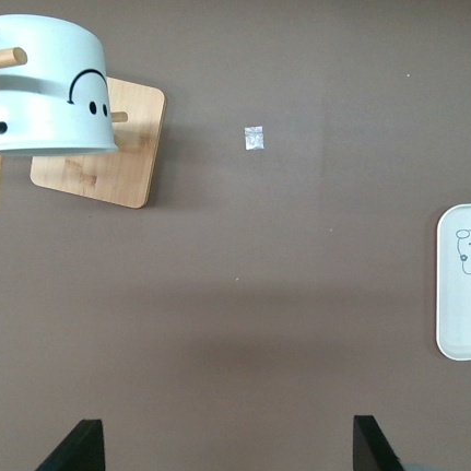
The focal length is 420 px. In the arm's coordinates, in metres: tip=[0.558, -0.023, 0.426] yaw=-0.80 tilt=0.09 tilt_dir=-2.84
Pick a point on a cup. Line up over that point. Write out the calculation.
Cup: pixel (47, 104)
Spot straight below the gripper: (263, 259)
Error right in the image ≈ -0.139 m
Error up in the image ≈ 0.153 m
Image right, in the arm's axes = (cos(yaw), sin(yaw)) = (cos(-0.80), sin(-0.80)) = (0.697, -0.717)
Image up, in the arm's axes = (-sin(yaw), cos(yaw)) = (0.717, 0.697)
Move = error right × image right + error up × image up = -0.139 × (0.697, -0.717) + 0.153 × (0.717, 0.697) = (0.013, 0.206) m
Target = tip + move = (0.558, -0.023) + (0.013, 0.206) = (0.571, 0.183) m
Distance to move = √(0.013² + 0.206²) = 0.206 m
Already lined up (within 0.02 m)? 0.206 ≥ 0.02, so no
